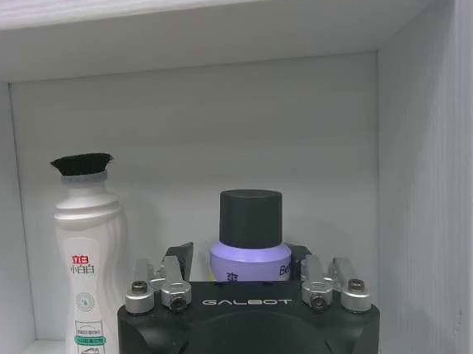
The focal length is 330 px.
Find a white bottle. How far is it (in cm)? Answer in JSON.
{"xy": [91, 220], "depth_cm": 18.9}
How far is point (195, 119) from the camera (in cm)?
23.7
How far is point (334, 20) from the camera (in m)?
0.16
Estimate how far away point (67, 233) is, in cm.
18.9
